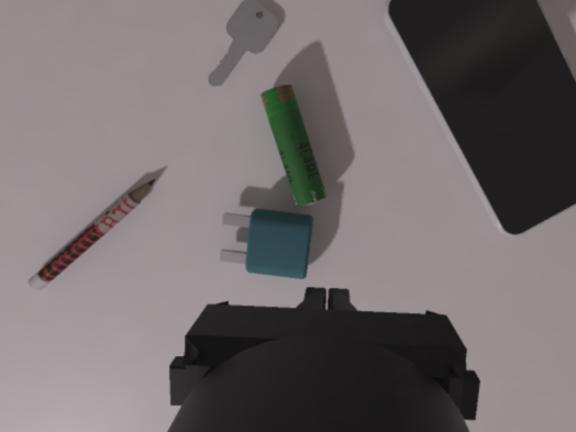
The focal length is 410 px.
tool tip to the battery: 8.7 centimeters
tool-frame move to the pen: 14.1 centimeters left, 0.9 centimeters up, 6.2 centimeters forward
tool tip to the key along axis: 7.2 centimeters
the charger distance from fingertips: 6.4 centimeters
gripper line-up move for the phone: 9.4 centimeters right, 9.4 centimeters up
side shift to align with the key: 4.6 centimeters left
wrist-cam gripper alignment to point (551, 349): 13.9 centimeters right, 6.4 centimeters down
Euclidean distance to point (552, 255) from fingertips: 15.3 centimeters
